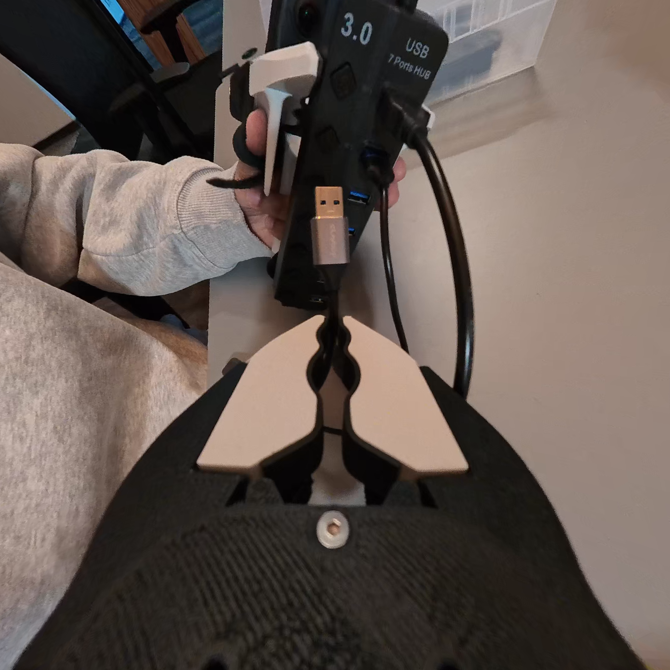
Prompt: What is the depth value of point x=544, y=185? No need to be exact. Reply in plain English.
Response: 23 cm.

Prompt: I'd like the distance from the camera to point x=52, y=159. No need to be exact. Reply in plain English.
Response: I'd say 28 cm.

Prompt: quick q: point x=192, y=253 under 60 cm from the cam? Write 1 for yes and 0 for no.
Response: 1

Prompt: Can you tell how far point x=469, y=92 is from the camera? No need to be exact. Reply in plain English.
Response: That's 30 cm.

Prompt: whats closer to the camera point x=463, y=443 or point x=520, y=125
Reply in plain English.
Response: Point x=463, y=443 sits closer.

